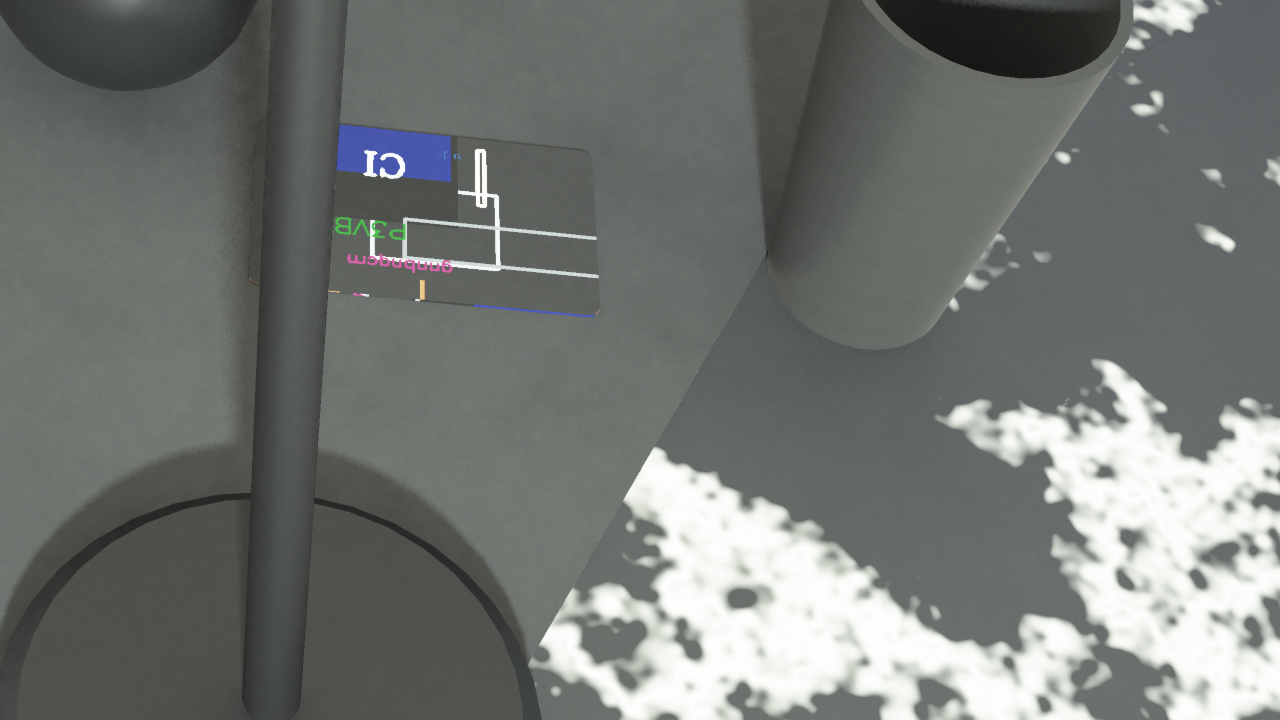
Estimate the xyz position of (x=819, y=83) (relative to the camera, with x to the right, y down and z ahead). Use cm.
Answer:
(4.1, -6.4, 59.1)

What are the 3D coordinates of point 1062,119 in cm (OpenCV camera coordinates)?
(9.4, -5.4, 57.1)

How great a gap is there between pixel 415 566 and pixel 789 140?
0.609ft

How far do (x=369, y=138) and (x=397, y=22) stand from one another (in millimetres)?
43

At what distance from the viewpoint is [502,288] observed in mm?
626

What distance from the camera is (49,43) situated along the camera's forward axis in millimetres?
603

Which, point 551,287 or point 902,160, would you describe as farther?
point 551,287

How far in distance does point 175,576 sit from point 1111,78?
0.321m

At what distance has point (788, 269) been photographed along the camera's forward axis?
63.4cm

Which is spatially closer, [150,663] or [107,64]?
[150,663]

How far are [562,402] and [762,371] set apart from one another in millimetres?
53

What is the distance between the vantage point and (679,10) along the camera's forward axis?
0.700m

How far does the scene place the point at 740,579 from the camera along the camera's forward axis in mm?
591

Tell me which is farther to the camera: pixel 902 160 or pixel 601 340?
pixel 601 340

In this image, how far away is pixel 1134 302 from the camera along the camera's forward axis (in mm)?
671

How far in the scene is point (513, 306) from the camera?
0.623 metres

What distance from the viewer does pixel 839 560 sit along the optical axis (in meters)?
0.600
